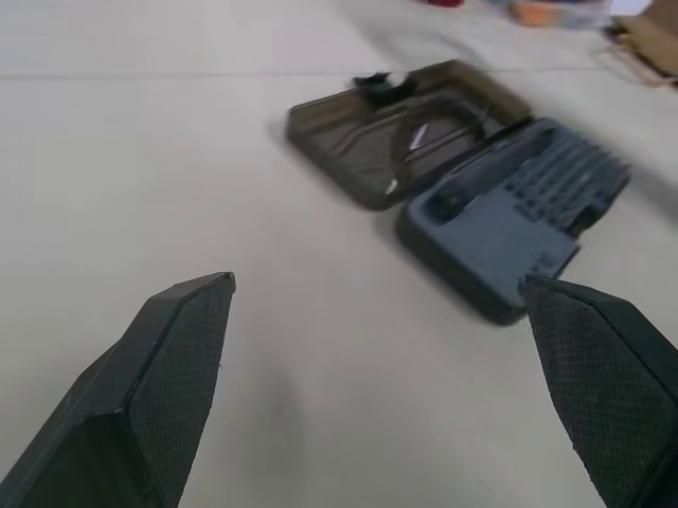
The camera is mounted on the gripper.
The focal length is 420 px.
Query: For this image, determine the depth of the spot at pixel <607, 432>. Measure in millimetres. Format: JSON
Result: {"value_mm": 70}
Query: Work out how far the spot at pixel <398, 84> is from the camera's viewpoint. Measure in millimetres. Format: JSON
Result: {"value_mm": 322}
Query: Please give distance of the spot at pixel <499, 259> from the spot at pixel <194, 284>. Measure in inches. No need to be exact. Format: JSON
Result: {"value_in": 6}
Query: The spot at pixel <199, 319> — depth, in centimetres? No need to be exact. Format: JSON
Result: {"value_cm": 8}
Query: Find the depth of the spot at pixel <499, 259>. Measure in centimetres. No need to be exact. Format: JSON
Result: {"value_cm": 21}
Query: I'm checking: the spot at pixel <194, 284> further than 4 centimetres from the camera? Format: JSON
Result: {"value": true}
